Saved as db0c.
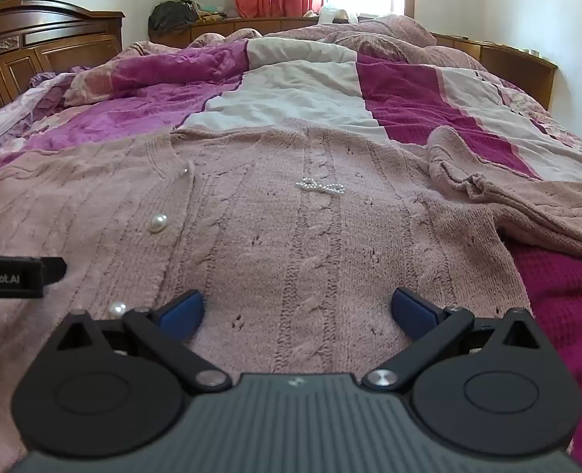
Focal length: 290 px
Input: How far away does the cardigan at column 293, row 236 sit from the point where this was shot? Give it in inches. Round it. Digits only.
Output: 7
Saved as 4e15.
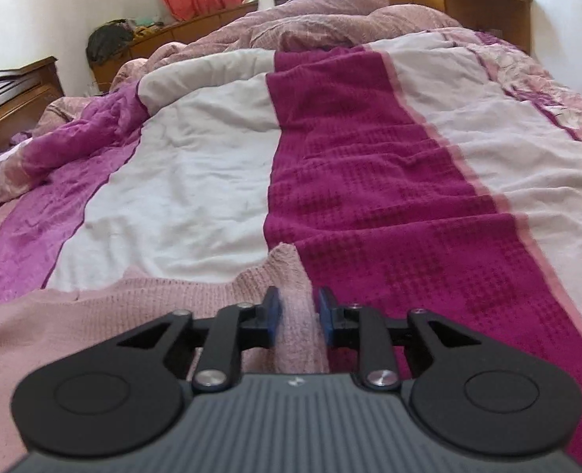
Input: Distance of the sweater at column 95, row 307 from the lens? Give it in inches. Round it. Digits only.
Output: 8
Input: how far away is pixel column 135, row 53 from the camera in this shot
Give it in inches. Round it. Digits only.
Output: 68
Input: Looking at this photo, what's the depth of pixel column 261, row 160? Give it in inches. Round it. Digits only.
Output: 13
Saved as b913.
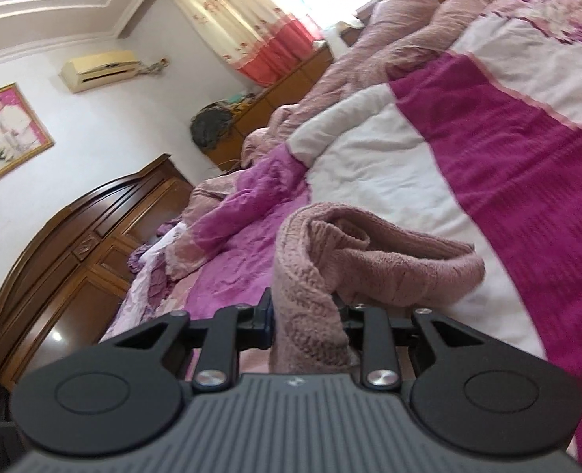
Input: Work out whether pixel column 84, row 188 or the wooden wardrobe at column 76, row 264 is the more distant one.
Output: pixel column 84, row 188
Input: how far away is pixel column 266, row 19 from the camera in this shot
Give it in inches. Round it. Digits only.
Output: 78
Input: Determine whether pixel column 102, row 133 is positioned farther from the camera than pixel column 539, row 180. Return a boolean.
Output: true
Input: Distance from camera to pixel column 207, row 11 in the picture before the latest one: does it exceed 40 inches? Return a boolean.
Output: true
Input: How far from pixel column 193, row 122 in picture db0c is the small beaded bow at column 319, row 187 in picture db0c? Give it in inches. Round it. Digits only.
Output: 11
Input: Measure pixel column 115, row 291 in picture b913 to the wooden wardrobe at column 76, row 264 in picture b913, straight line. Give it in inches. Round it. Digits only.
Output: 12
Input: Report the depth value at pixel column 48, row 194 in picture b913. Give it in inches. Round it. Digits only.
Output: 49
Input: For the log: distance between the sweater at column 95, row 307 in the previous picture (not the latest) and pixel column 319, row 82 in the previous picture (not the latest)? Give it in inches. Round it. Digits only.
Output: 15
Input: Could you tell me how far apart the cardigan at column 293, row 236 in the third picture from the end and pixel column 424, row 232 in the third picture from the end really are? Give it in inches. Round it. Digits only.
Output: 3
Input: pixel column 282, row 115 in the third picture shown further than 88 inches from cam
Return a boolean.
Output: false
